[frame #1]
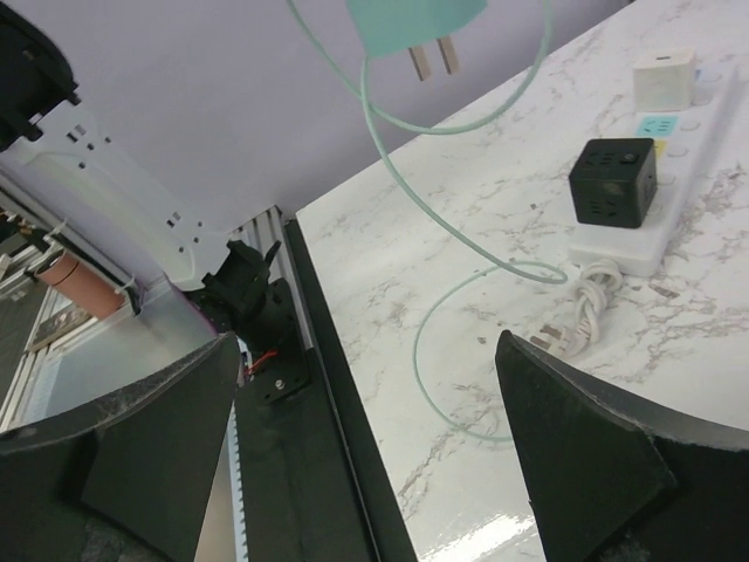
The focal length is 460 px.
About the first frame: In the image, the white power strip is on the right.
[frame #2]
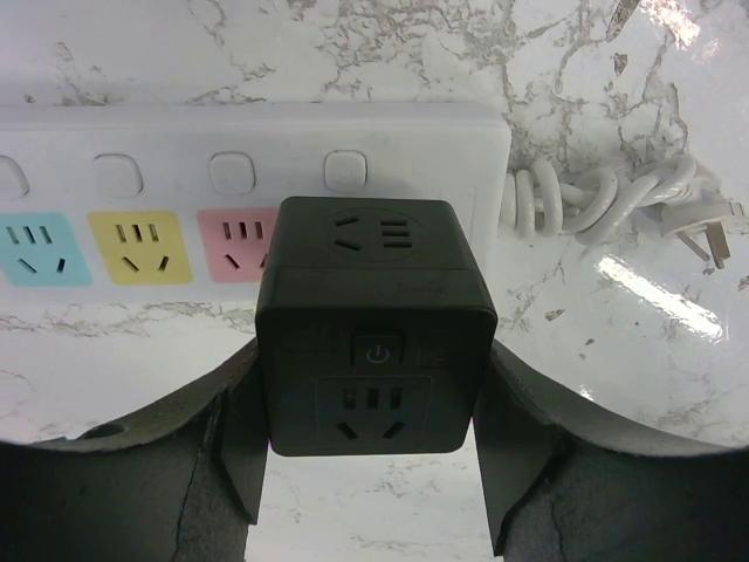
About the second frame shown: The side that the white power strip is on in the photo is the left.
